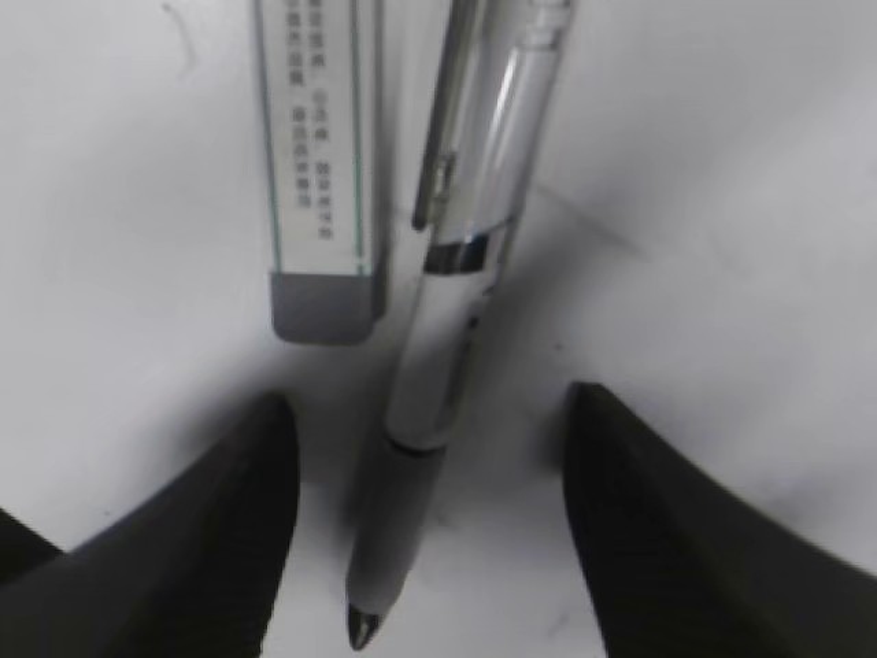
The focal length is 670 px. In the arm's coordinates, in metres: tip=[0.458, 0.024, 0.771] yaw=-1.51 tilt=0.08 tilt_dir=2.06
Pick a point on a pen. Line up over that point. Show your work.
Pen: at (439, 357)
Going straight down, the gripper lands at: (434, 444)
Offset right in the picture ~ 0.001 m
Offset up in the picture ~ 0.022 m
Picture right, in the arm's axes = (cos(yaw), sin(yaw)) = (cos(-1.51), sin(-1.51)) = (0.061, -0.998)
Picture up, in the arm's axes = (-sin(yaw), cos(yaw)) = (0.998, 0.061)
Move = offset right * picture right + offset up * picture up = 0.001 * (0.061, -0.998) + 0.022 * (0.998, 0.061) = (0.022, 0.000) m
Goal = tip + move = (0.458, 0.024) + (0.022, 0.000) = (0.480, 0.024) m
Distance to move = sqrt(0.022**2 + 0.000**2) = 0.022 m
Lined up already (within 0.02 m)? 0.022 >= 0.02, so no
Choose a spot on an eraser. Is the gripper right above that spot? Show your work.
Eraser: at (318, 165)
Going straight down, the gripper lands at: (434, 444)
Offset right in the picture ~ -0.016 m
Offset up in the picture ~ 0.053 m
Picture right, in the arm's axes = (cos(yaw), sin(yaw)) = (cos(-1.51), sin(-1.51)) = (0.061, -0.998)
Picture up, in the arm's axes = (-sin(yaw), cos(yaw)) = (0.998, 0.061)
Move = offset right * picture right + offset up * picture up = -0.016 * (0.061, -0.998) + 0.053 * (0.998, 0.061) = (0.052, 0.019) m
Goal = tip + move = (0.458, 0.024) + (0.052, 0.019) = (0.510, 0.043) m
Distance to move = sqrt(0.052**2 + 0.019**2) = 0.055 m
Lined up (within 0.02 m)? 0.055 >= 0.02, so no
